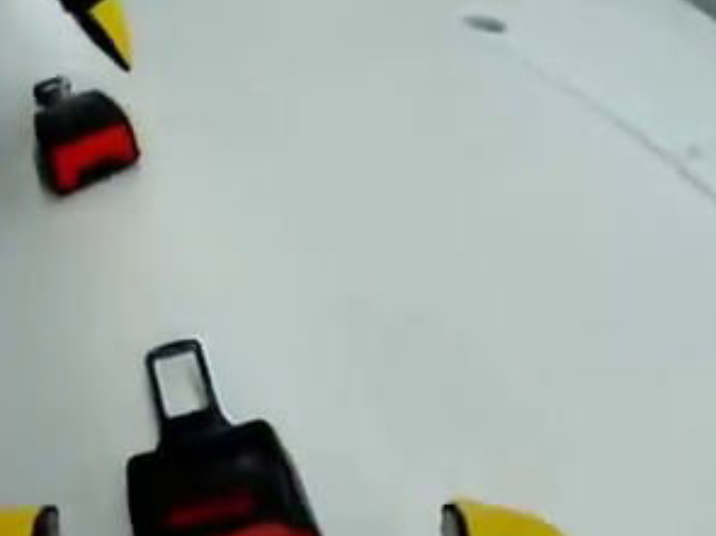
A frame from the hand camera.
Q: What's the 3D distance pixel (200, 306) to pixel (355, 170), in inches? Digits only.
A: 4
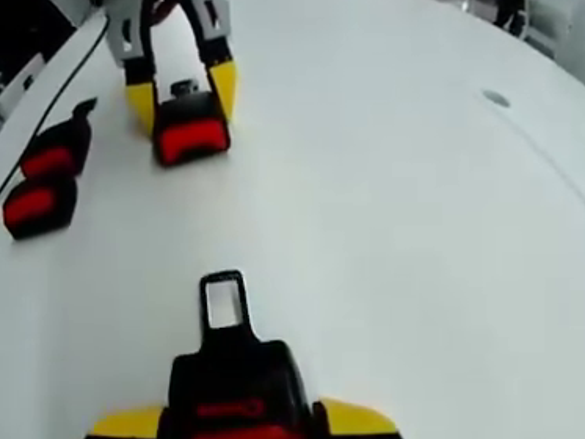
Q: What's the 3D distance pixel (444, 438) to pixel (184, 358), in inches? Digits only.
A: 5
